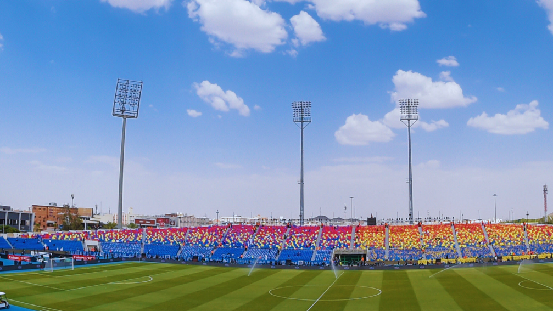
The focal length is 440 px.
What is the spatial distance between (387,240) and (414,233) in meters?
4.63

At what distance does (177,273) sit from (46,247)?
95.9 ft

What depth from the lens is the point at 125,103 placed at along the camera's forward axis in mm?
78650

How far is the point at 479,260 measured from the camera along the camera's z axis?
51.2m

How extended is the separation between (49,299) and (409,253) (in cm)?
3988

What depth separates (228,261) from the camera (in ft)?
193

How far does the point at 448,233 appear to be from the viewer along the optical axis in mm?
62419

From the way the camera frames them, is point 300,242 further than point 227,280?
Yes

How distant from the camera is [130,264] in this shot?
197ft

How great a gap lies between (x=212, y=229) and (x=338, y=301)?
45.3m

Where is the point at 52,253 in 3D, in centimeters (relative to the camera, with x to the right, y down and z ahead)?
(-2796, 1277, 6550)

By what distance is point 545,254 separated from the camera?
171ft

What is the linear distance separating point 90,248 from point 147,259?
37.9ft

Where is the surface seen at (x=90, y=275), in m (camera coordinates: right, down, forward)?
(-17.50, 11.89, 48.93)

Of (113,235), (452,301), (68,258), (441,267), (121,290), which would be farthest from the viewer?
(113,235)

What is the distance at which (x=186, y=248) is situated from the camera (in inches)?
2678

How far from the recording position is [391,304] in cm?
2995

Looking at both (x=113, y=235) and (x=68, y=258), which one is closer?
(x=68, y=258)

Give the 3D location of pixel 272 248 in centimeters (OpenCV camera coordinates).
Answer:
(18, 1300, 6295)

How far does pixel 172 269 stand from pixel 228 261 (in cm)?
801

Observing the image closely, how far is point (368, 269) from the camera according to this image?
49.9 meters

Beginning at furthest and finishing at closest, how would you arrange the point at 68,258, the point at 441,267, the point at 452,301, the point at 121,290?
the point at 68,258
the point at 441,267
the point at 121,290
the point at 452,301

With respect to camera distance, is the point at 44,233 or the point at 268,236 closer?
the point at 268,236
